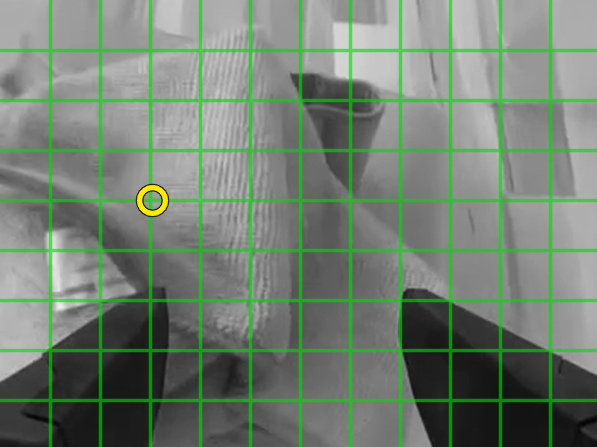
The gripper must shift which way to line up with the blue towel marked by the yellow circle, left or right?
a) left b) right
a)
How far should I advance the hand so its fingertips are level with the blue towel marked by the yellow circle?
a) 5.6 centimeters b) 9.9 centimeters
a)
